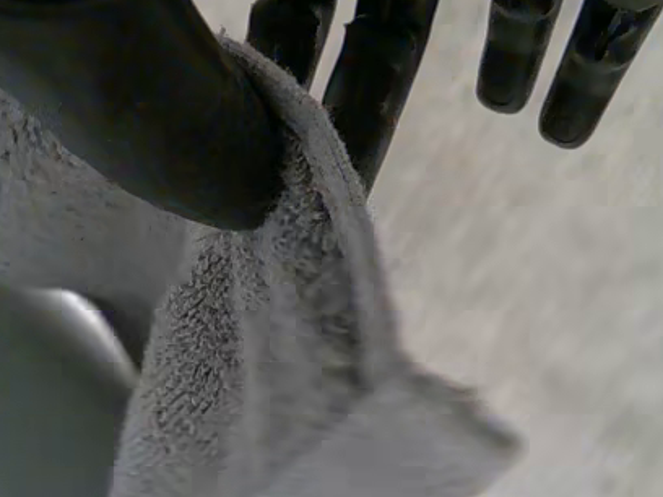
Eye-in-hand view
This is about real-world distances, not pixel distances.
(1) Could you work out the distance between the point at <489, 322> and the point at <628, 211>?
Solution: 159 mm
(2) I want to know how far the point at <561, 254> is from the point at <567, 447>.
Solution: 179 mm
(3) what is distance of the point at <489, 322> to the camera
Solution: 622 mm
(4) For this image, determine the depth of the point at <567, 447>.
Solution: 586 mm
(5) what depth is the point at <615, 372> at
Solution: 575 mm
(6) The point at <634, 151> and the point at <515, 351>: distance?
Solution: 210 mm
